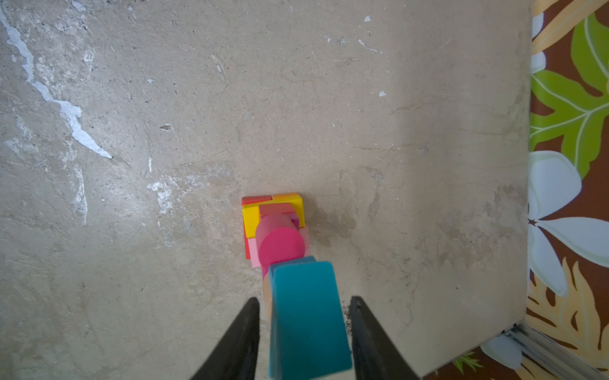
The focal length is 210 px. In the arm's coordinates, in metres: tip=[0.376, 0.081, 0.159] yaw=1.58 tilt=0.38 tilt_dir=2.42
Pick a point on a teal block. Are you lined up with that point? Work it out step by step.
Teal block: at (311, 352)
Spot straight below the gripper: (301, 311)
Gap right in the image ≈ -0.001 m
Gap up in the image ≈ -0.002 m
Image right, in the arm's axes = (cos(yaw), sin(yaw)) = (cos(1.58), sin(1.58)) = (-0.009, 1.000)
Image up, in the arm's axes = (-sin(yaw), cos(yaw)) = (-1.000, -0.009)
Move = gap right · image right + gap up · image up = -0.001 · (-0.009, 1.000) + (-0.002) · (-1.000, -0.009) = (0.002, -0.001) m
New position = tip + move = (0.376, 0.081) + (0.002, -0.001) = (0.378, 0.080) m
Distance to move = √(0.002² + (-0.001)²) = 0.002 m
Lined up (within 0.02 m)? 0.002 < 0.02, so yes
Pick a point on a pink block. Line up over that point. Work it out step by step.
Pink block: at (280, 242)
Spot straight below the gripper: (301, 311)
Gap right in the image ≈ -0.002 m
Gap up in the image ≈ 0.012 m
Image right, in the arm's axes = (cos(yaw), sin(yaw)) = (cos(1.58), sin(1.58)) = (-0.009, 1.000)
Image up, in the arm's axes = (-sin(yaw), cos(yaw)) = (-1.000, -0.009)
Move = gap right · image right + gap up · image up = -0.002 · (-0.009, 1.000) + 0.012 · (-1.000, -0.009) = (-0.012, -0.002) m
New position = tip + move = (0.376, 0.081) + (-0.012, -0.002) = (0.364, 0.079) m
Distance to move = √((-0.012)² + (-0.002)²) = 0.012 m
Lined up already (within 0.02 m)? 0.012 < 0.02, so yes
